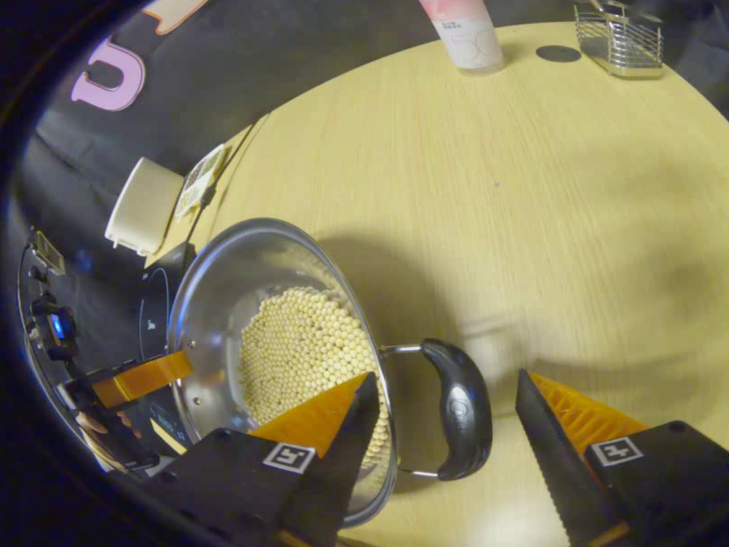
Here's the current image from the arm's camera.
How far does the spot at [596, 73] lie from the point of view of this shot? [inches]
6.1

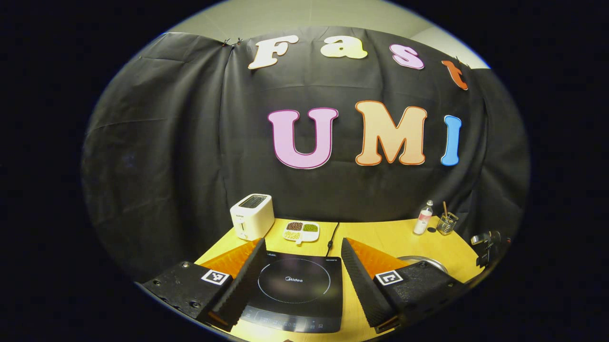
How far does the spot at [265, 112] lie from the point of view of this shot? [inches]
25.0

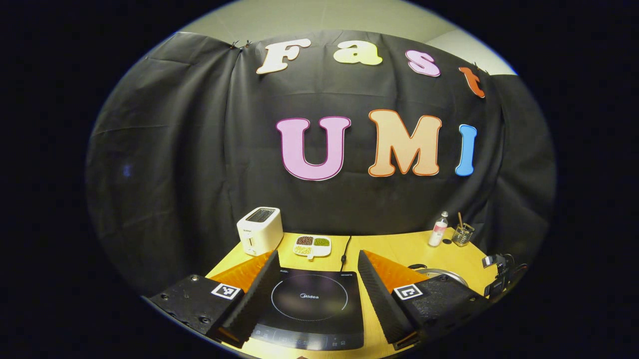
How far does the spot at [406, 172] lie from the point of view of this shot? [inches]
23.4

